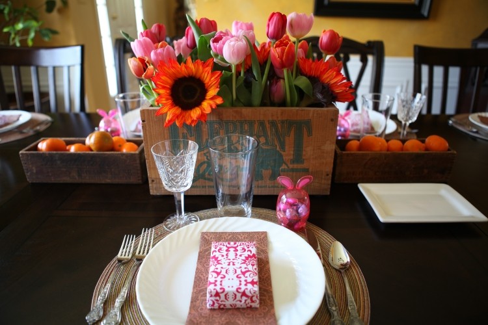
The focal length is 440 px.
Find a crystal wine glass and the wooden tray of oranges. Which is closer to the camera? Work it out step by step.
Crystal wine glass: pixel (176, 176), depth ≈ 90.8 cm
Wooden tray of oranges: pixel (84, 162), depth ≈ 106.8 cm
Compare the depths: 90.8 < 106.8
Closer to the camera: crystal wine glass
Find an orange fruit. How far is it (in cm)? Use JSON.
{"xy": [372, 143], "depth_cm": 109.4}
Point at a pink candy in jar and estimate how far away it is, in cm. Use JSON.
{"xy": [293, 203], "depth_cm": 90.2}
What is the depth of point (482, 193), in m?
1.075
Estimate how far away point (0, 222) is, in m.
0.954
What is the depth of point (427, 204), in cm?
99.9
